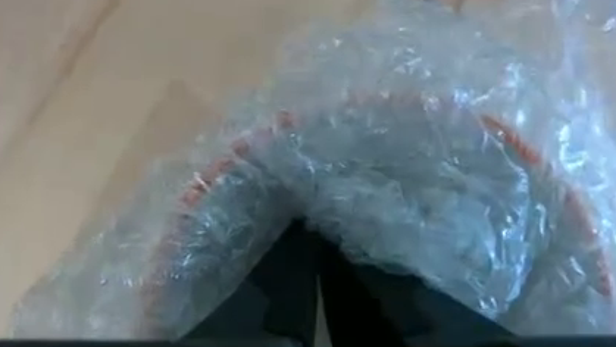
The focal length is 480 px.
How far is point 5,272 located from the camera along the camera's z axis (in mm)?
165

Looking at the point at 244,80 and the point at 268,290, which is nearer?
the point at 268,290

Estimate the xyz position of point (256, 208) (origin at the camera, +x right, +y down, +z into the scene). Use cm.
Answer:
(-1.1, 0.7, 10.0)

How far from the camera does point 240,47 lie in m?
0.17

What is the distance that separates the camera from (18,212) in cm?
16.6

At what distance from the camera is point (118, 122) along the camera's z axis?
6.69 inches

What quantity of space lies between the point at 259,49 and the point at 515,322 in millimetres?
124

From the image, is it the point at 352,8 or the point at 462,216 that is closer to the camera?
the point at 462,216

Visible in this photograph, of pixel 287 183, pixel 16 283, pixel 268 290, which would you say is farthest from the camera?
pixel 16 283

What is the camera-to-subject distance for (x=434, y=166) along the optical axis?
0.10 meters

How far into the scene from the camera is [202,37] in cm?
17.4

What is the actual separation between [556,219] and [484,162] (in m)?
0.02

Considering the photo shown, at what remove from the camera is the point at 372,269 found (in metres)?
0.08

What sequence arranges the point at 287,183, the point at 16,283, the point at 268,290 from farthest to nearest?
1. the point at 16,283
2. the point at 287,183
3. the point at 268,290

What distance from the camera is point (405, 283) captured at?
7.5 cm

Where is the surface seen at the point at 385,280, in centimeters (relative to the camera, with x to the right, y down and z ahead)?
(1.2, 1.7, 7.6)

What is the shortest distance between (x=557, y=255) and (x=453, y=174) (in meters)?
0.03

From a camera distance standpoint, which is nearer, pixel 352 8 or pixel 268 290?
pixel 268 290

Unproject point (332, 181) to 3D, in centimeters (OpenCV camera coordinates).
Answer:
(0.5, 0.2, 9.6)

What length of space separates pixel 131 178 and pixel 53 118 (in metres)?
0.04

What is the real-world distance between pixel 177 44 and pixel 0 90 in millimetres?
65

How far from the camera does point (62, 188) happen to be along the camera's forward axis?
0.550 feet

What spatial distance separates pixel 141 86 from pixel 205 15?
35mm
